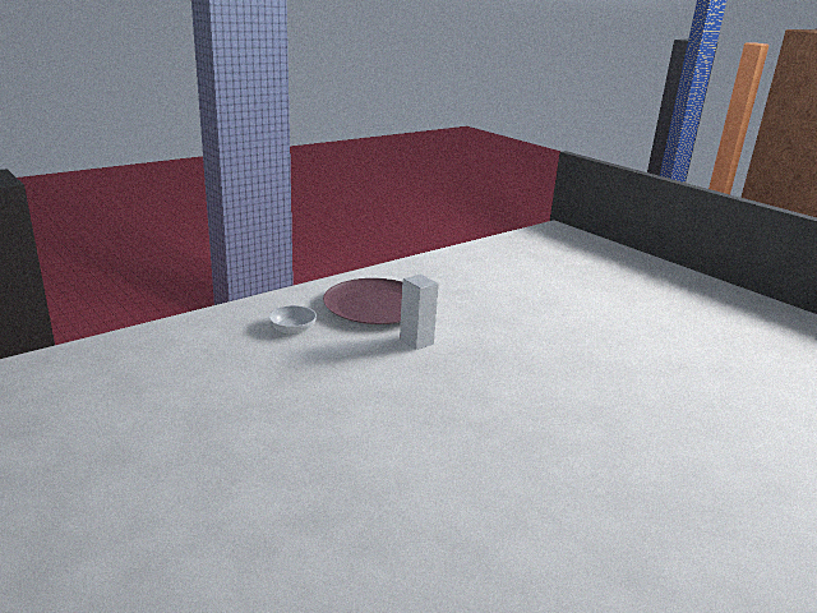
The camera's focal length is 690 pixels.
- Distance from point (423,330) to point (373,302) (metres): 0.16 meters
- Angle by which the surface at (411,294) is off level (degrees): 90 degrees
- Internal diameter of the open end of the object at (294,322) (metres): 0.06 meters
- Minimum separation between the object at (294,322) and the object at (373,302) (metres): 0.03 meters
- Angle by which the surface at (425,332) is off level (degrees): 90 degrees
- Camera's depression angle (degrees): 26 degrees
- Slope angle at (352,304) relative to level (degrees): 0 degrees
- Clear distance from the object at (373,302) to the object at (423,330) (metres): 0.02 meters
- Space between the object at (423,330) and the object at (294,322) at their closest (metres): 0.12 meters
